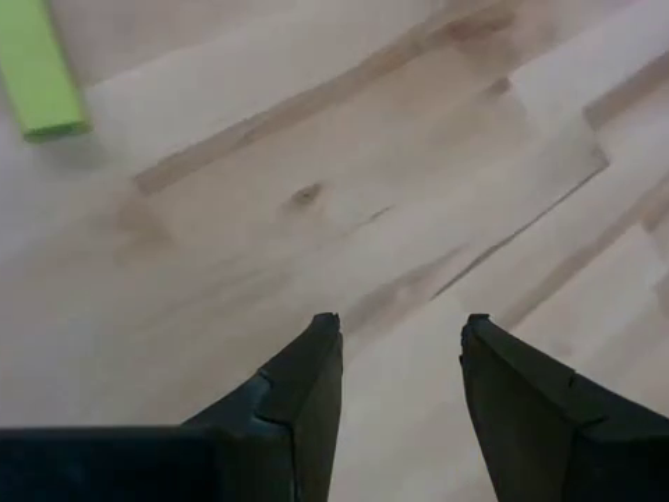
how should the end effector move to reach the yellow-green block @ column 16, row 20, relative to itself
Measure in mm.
154 millimetres left, 84 millimetres up, 110 millimetres forward
